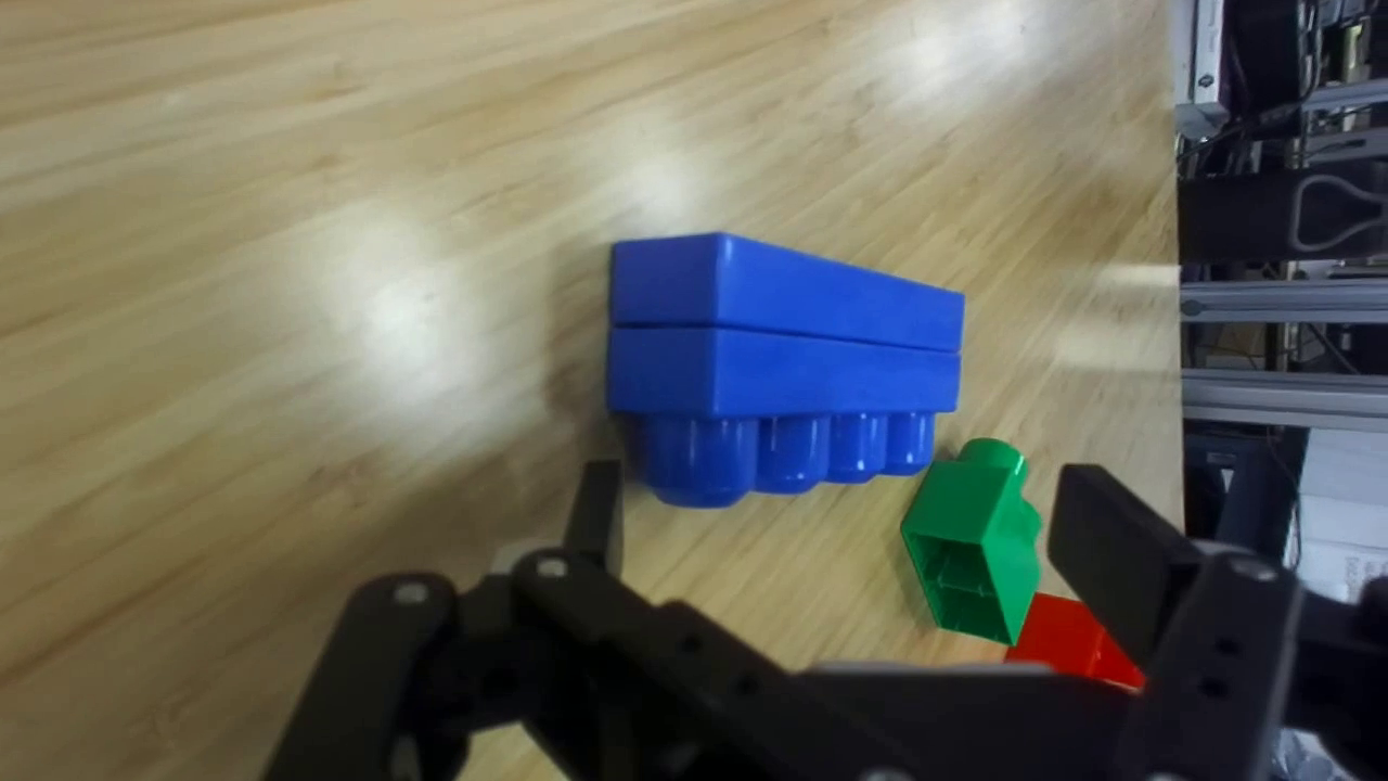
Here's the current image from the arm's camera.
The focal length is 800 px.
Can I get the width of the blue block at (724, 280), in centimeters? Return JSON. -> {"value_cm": 1.9}
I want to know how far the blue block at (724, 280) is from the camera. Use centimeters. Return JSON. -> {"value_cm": 16.9}
